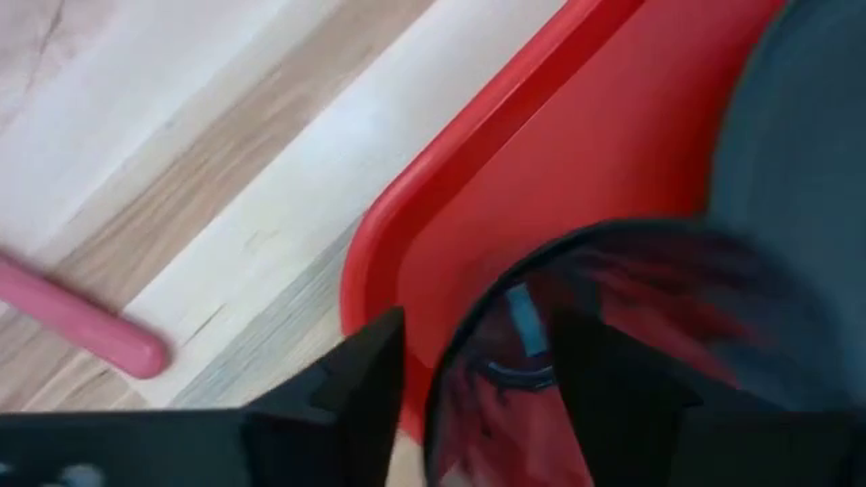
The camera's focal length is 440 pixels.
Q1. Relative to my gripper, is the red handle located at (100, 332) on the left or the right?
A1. Left

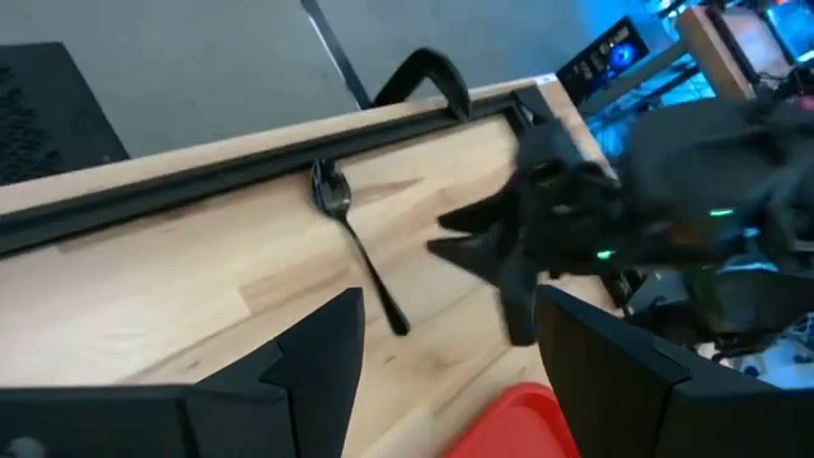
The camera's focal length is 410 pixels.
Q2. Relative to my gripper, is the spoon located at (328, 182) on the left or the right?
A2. Left

